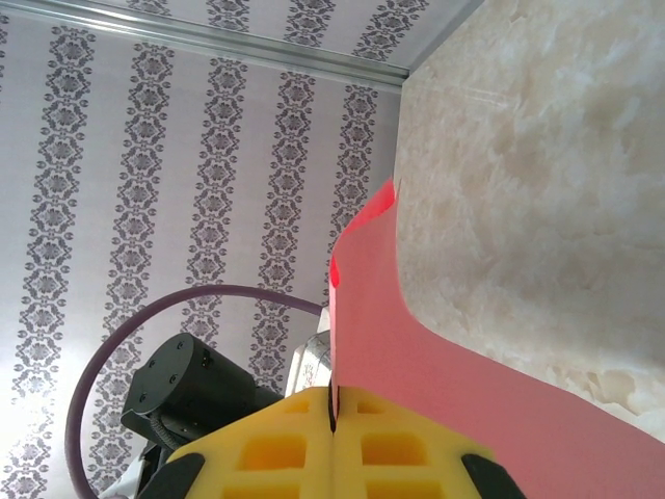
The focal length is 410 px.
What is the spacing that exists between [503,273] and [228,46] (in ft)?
2.15

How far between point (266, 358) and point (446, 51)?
2.057 feet

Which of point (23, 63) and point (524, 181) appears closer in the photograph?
point (524, 181)

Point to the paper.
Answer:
[436,385]

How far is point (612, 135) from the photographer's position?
0.32 metres

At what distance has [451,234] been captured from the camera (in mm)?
556

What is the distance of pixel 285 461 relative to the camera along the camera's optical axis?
0.07 m

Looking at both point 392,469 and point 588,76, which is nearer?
point 392,469

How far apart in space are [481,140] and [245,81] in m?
0.50

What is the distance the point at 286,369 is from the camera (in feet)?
2.67

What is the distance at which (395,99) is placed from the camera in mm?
852

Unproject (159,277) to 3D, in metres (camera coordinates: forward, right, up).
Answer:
(0.762, -0.324, -0.043)

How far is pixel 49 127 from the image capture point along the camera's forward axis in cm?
72.0

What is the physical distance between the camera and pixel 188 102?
2.524 feet

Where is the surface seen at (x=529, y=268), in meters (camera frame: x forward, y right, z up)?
(0.397, 0.192, -0.014)

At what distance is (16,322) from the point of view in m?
0.71

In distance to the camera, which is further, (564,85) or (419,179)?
(419,179)

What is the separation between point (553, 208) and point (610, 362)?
0.467ft
